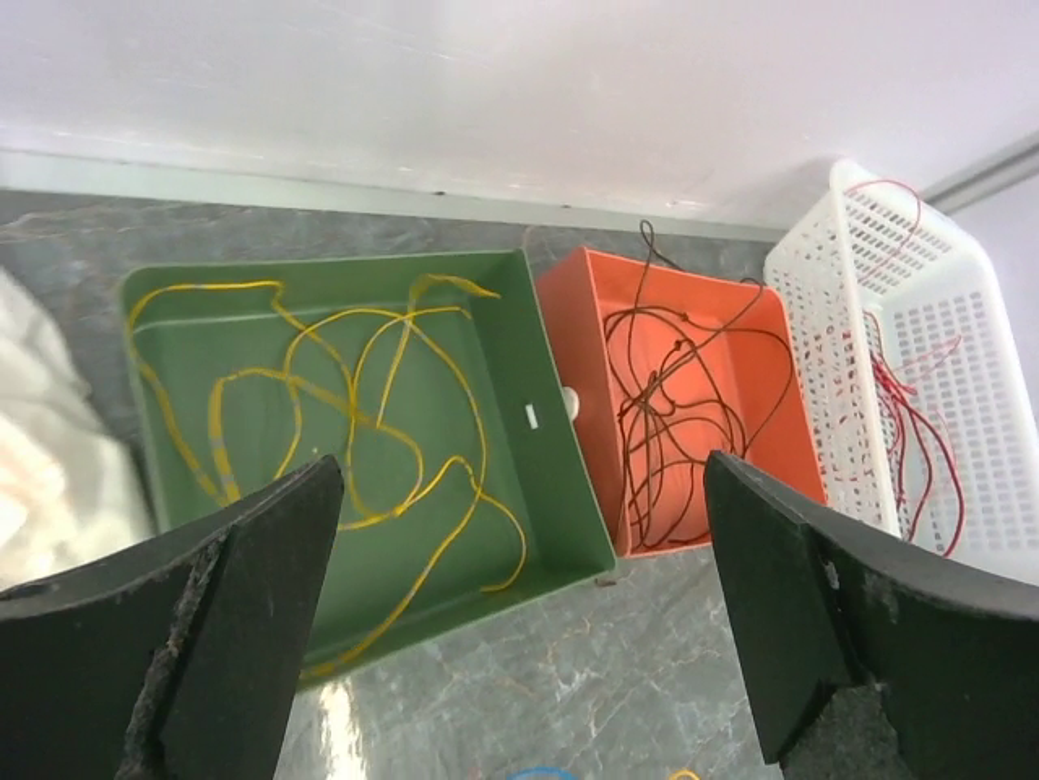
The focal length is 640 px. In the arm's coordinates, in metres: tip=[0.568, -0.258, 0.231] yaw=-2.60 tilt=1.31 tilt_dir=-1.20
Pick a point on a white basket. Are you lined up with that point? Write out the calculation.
White basket: at (838, 268)
Where the gripper would land if lowered straight down: (310, 565)
Gap right in the image ≈ 0.338 m
Gap up in the image ≈ 0.224 m
Image right, in the arm's axes = (cos(yaw), sin(yaw)) = (cos(-2.60), sin(-2.60)) = (-0.857, -0.516)
Image up, in the arm's axes = (-sin(yaw), cos(yaw)) = (0.516, -0.857)
Move = gap right × image right + gap up × image up = 0.338 × (-0.857, -0.516) + 0.224 × (0.516, -0.857) = (-0.174, -0.366) m
Goal = tip + move = (0.568, -0.258) + (-0.174, -0.366) = (0.394, -0.624) m
Distance to move = √((-0.174)² + (-0.366)²) = 0.405 m
Lined up (within 0.02 m)? 0.405 ≥ 0.02, so no
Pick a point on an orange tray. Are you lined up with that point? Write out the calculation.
Orange tray: at (590, 285)
Where the gripper would land if lowered straight down: (310, 565)
Gap right in the image ≈ 0.125 m
Gap up in the image ≈ 0.159 m
Image right, in the arm's axes = (cos(yaw), sin(yaw)) = (cos(-2.60), sin(-2.60)) = (-0.857, -0.516)
Image up, in the arm's axes = (-sin(yaw), cos(yaw)) = (0.516, -0.857)
Move = gap right × image right + gap up × image up = 0.125 × (-0.857, -0.516) + 0.159 × (0.516, -0.857) = (-0.025, -0.201) m
Goal = tip + move = (0.568, -0.258) + (-0.025, -0.201) = (0.543, -0.459) m
Distance to move = √((-0.025)² + (-0.201)²) = 0.203 m
Lined up (within 0.02 m)? 0.203 ≥ 0.02, so no
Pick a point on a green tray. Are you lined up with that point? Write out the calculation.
Green tray: at (197, 337)
Where the gripper would land if lowered straight down: (310, 565)
Gap right in the image ≈ -0.070 m
Gap up in the image ≈ 0.104 m
Image right, in the arm's axes = (cos(yaw), sin(yaw)) = (cos(-2.60), sin(-2.60)) = (-0.857, -0.516)
Image up, in the arm's axes = (-sin(yaw), cos(yaw)) = (0.516, -0.857)
Move = gap right × image right + gap up × image up = -0.070 × (-0.857, -0.516) + 0.104 × (0.516, -0.857) = (0.114, -0.053) m
Goal = tip + move = (0.568, -0.258) + (0.114, -0.053) = (0.682, -0.311) m
Distance to move = √(0.114² + (-0.053)²) = 0.126 m
Lined up (within 0.02 m)? 0.126 ≥ 0.02, so no
